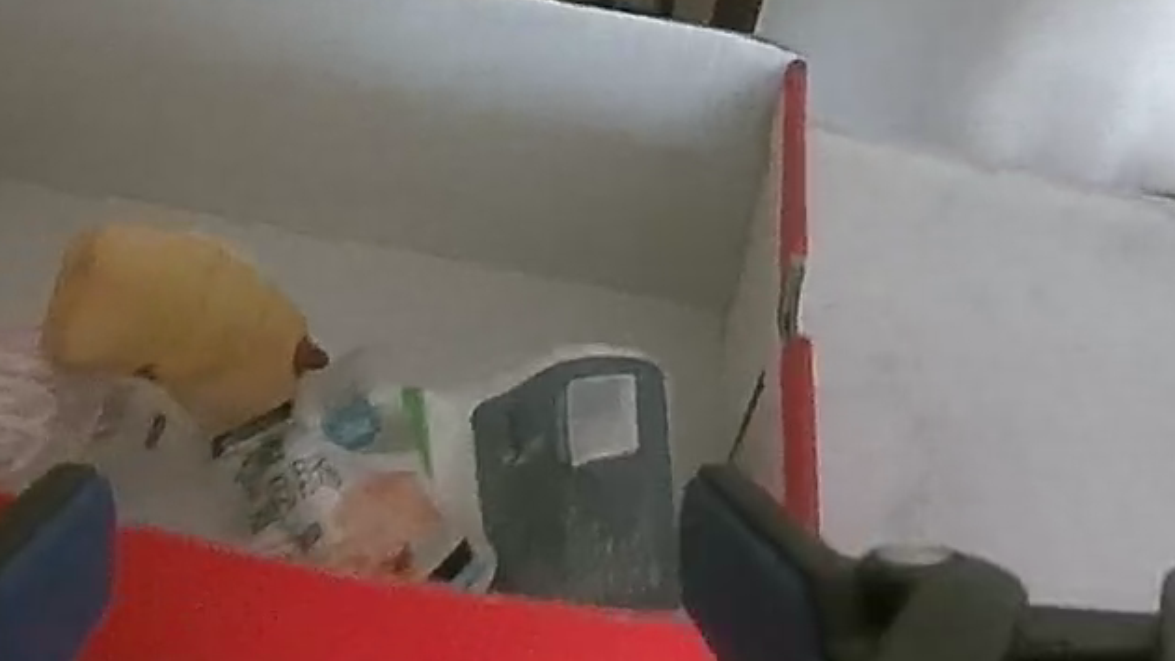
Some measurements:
<question>In this wrist-camera shot, is the dark grey pack at column 585, row 481 to the right or the left of the yellow plush toy at column 166, row 317?</question>
<answer>right</answer>
<question>Reply with right or left: which side of the dark grey pack at column 585, row 481 is the snack pouch at column 362, row 481 on in the image?</question>
<answer>left</answer>
<question>Hey, can you tell me if the yellow plush toy at column 166, row 317 is wider than 3 in? (yes/no)</question>
<answer>no</answer>
<question>In the image, to move the yellow plush toy at column 166, row 317 to the snack pouch at column 362, row 481, is the direction down or up?</question>
<answer>down</answer>
<question>With the dark grey pack at column 585, row 481 as the fixed target, is the yellow plush toy at column 166, row 317 moved down or up in the image?</question>
<answer>down</answer>
